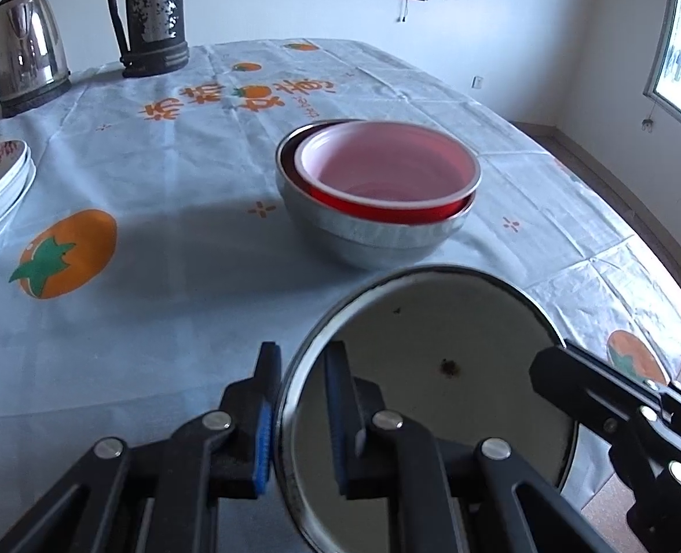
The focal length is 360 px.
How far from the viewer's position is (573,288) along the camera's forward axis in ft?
0.833

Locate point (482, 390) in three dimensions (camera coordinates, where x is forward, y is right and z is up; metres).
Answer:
(0.135, 0.060, -0.048)

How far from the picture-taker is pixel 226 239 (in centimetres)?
23.6

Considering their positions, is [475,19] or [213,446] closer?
[213,446]

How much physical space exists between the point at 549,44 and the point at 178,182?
10.778ft

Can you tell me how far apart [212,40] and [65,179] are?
1.717m

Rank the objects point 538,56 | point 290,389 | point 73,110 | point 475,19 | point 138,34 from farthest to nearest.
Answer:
point 538,56 > point 475,19 > point 138,34 > point 73,110 > point 290,389

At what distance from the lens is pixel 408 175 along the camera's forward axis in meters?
0.248

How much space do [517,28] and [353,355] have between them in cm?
299.1

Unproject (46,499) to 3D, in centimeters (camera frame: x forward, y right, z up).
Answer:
(4.2, -5.8, -4.7)

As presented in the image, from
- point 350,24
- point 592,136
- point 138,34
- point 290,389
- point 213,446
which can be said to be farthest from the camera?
point 592,136

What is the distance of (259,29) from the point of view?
1531 millimetres

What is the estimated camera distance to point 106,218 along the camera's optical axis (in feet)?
0.763

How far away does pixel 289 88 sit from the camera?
458 millimetres

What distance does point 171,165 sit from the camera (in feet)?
0.953

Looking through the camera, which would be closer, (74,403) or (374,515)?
(374,515)

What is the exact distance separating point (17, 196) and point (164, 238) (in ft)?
0.493

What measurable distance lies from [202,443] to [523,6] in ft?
10.116

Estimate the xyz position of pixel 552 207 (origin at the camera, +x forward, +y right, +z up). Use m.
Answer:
(0.338, 0.238, 0.073)

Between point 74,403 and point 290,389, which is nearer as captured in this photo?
point 290,389

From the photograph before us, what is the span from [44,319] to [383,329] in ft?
0.672

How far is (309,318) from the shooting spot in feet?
0.662

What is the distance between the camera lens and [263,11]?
4.802 feet
